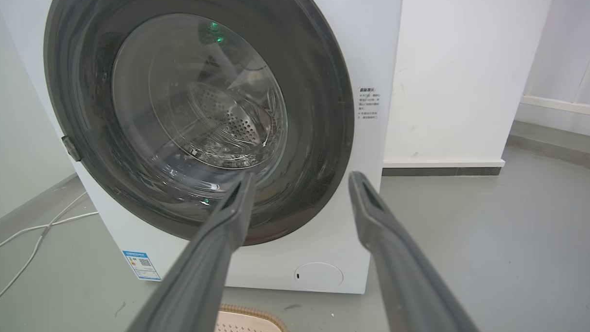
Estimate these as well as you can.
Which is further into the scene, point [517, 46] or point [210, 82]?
Point [517, 46]
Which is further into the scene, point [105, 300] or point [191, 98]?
Point [105, 300]
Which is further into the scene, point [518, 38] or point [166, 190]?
Point [518, 38]
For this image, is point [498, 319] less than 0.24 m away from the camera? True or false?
False
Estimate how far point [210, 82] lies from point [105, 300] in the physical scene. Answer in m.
Approx. 0.684 m
